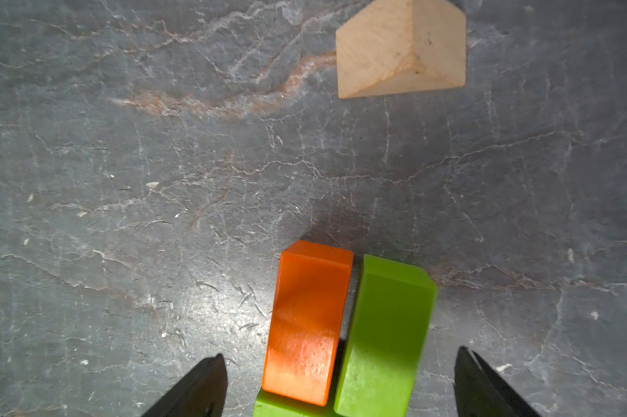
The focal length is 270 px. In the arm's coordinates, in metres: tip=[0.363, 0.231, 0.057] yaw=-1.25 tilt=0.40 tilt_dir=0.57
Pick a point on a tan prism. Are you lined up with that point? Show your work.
Tan prism: pixel (401, 50)
Where the gripper would land: (346, 372)
Offset right in the image ~ 0.019 m
Offset up in the image ~ 0.114 m
Image right, in the arm's axes = (cos(yaw), sin(yaw)) = (cos(-1.25), sin(-1.25)) = (0.315, -0.949)
Image up, in the arm's axes = (-sin(yaw), cos(yaw)) = (0.949, 0.315)
Move = offset right * image right + offset up * image up = 0.019 * (0.315, -0.949) + 0.114 * (0.949, 0.315) = (0.114, 0.018) m
Goal = tip + move = (0.363, 0.231) + (0.114, 0.018) = (0.477, 0.249) m
Distance to move = sqrt(0.114**2 + 0.018**2) = 0.115 m
Lined up (within 0.02 m)? 0.115 >= 0.02, so no
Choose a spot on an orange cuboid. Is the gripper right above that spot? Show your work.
Orange cuboid: pixel (306, 324)
Where the gripper would land: (346, 372)
Offset right in the image ~ -0.016 m
Offset up in the image ~ 0.016 m
Image right, in the arm's axes = (cos(yaw), sin(yaw)) = (cos(-1.25), sin(-1.25)) = (0.315, -0.949)
Image up, in the arm's axes = (-sin(yaw), cos(yaw)) = (0.949, 0.315)
Move = offset right * image right + offset up * image up = -0.016 * (0.315, -0.949) + 0.016 * (0.949, 0.315) = (0.010, 0.020) m
Goal = tip + move = (0.363, 0.231) + (0.010, 0.020) = (0.373, 0.251) m
Distance to move = sqrt(0.010**2 + 0.020**2) = 0.022 m
Lined up (within 0.02 m)? 0.022 >= 0.02, so no
